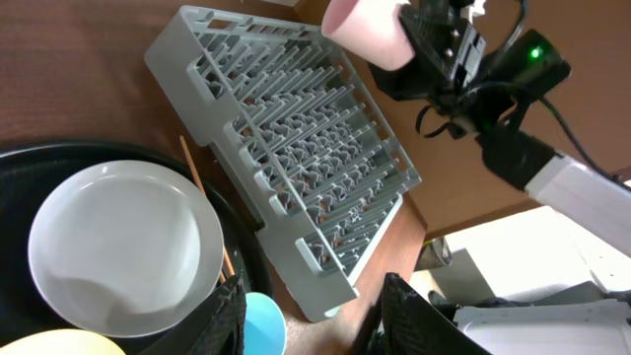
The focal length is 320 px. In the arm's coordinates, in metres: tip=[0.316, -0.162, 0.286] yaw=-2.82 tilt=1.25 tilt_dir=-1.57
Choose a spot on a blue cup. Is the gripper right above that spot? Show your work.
Blue cup: pixel (266, 330)
Where the gripper would land: below the image
Error right in the image ≈ 0.161 m
Error up in the image ≈ 0.052 m
Image right, in the arm's axes = (cos(yaw), sin(yaw)) = (cos(-2.82), sin(-2.82)) = (-0.949, -0.316)
Image up, in the arm's axes = (-sin(yaw), cos(yaw)) = (0.316, -0.949)
Move = error right × image right + error up × image up = 0.161 × (-0.949, -0.316) + 0.052 × (0.316, -0.949) = (-0.136, -0.100) m
Goal = tip + move = (0.316, -0.162) + (-0.136, -0.100) = (0.180, -0.262) m
Distance to move = √((-0.136)² + (-0.100)²) = 0.169 m
Lined up (within 0.02 m)? 0.169 ≥ 0.02, so no
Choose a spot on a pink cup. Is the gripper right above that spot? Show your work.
Pink cup: pixel (360, 23)
Where the gripper would land: below the image
Error right in the image ≈ 0.053 m
Error up in the image ≈ 0.241 m
Image right, in the arm's axes = (cos(yaw), sin(yaw)) = (cos(-2.82), sin(-2.82)) = (-0.949, -0.316)
Image up, in the arm's axes = (-sin(yaw), cos(yaw)) = (0.316, -0.949)
Move = error right × image right + error up × image up = 0.053 × (-0.949, -0.316) + 0.241 × (0.316, -0.949) = (0.026, -0.245) m
Goal = tip + move = (0.316, -0.162) + (0.026, -0.245) = (0.342, -0.407) m
Distance to move = √(0.026² + (-0.245)²) = 0.246 m
Lined up (within 0.02 m)? 0.246 ≥ 0.02, so no
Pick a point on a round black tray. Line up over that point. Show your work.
Round black tray: pixel (40, 164)
Where the gripper would land: below the image
Error right in the image ≈ -0.095 m
Error up in the image ≈ 0.169 m
Image right, in the arm's axes = (cos(yaw), sin(yaw)) = (cos(-2.82), sin(-2.82)) = (-0.949, -0.316)
Image up, in the arm's axes = (-sin(yaw), cos(yaw)) = (0.316, -0.949)
Move = error right × image right + error up × image up = -0.095 × (-0.949, -0.316) + 0.169 × (0.316, -0.949) = (0.144, -0.130) m
Goal = tip + move = (0.316, -0.162) + (0.144, -0.130) = (0.460, -0.292) m
Distance to move = √(0.144² + (-0.130)²) = 0.194 m
Already lined up (within 0.02 m)? 0.194 ≥ 0.02, so no
